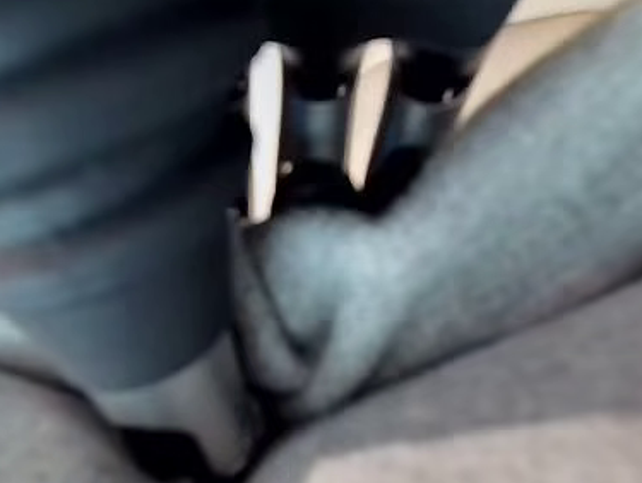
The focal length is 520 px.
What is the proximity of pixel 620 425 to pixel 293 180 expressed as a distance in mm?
68

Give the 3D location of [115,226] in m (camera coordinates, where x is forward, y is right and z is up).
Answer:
(0.059, -0.024, 0.002)

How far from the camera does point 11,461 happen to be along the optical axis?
0.217 feet

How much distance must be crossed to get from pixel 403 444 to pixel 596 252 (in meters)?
0.04

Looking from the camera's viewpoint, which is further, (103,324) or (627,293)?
(627,293)

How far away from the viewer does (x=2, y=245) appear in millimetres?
58

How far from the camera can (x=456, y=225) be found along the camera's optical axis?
0.289ft

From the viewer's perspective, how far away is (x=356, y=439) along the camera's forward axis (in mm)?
79

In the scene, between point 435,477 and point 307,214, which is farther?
point 307,214

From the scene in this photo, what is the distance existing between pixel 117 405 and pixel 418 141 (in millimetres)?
78

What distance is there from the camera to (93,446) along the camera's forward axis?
0.245 ft

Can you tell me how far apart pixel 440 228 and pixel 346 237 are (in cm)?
1.5

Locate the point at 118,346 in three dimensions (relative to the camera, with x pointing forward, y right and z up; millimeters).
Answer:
(66, -27, -14)

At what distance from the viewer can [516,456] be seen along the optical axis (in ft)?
0.23

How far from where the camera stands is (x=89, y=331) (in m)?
0.06

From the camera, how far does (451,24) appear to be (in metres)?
0.09

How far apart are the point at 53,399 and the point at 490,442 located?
6.7 cm

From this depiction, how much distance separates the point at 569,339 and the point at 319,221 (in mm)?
42

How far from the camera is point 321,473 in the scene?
0.08 m

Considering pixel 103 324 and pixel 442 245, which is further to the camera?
pixel 442 245

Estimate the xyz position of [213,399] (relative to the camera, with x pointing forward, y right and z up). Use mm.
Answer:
(80, -17, -26)
